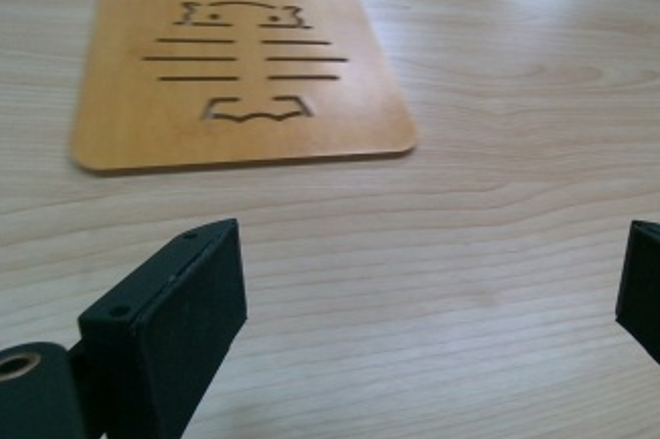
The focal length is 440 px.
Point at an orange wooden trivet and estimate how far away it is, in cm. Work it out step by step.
Position in the image: (237, 73)
Edges: (83, 77), (384, 58)
Size in pixels = √((384 - 83)² + (77 - 58)²) = 302 px
True size ≈ 14.0 cm
Depth = focal length × true size / size in pixels = 440 × 14.0 / 302 = 20.4 cm
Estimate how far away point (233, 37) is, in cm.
22.3
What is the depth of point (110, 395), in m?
0.063
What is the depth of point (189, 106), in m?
0.188
